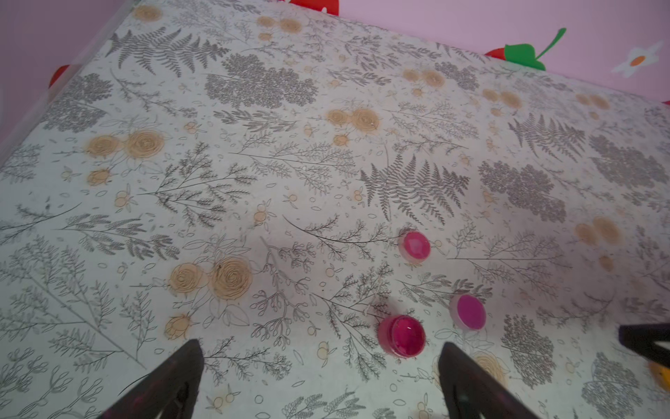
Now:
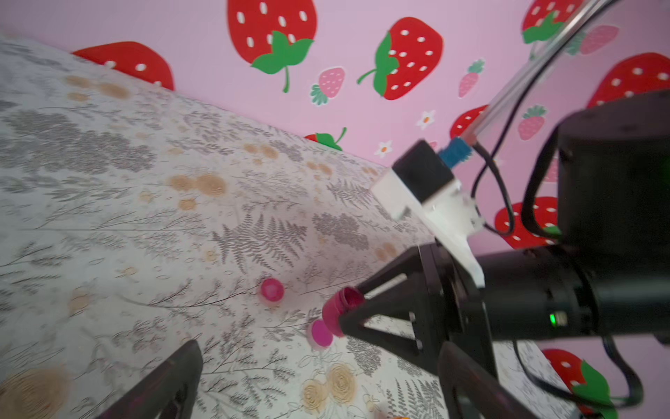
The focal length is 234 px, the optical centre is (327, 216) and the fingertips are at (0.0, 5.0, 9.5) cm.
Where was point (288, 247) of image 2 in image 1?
[441, 199]
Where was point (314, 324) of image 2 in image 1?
[462, 298]
